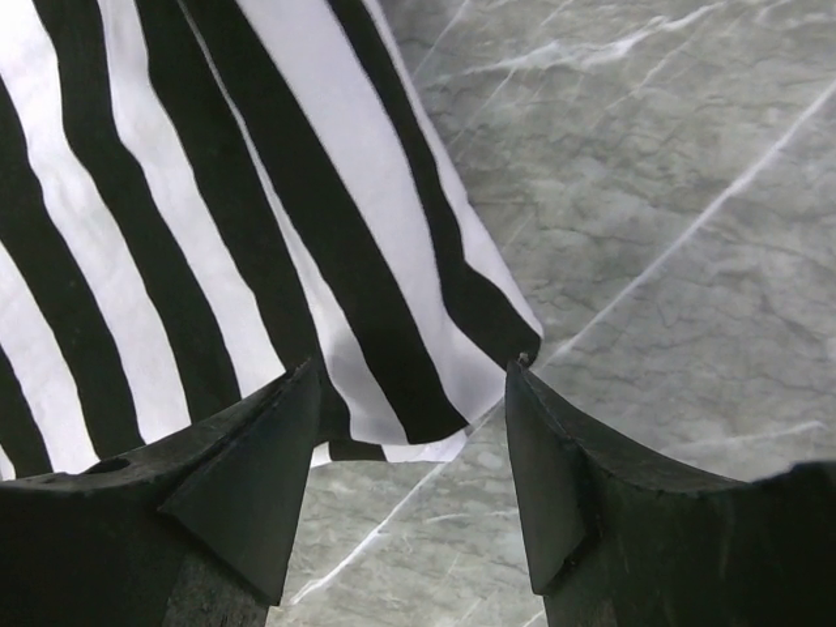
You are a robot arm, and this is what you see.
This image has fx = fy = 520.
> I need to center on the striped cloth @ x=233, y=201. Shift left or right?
Left.
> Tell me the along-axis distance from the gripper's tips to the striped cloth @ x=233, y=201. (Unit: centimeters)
3.8 cm.
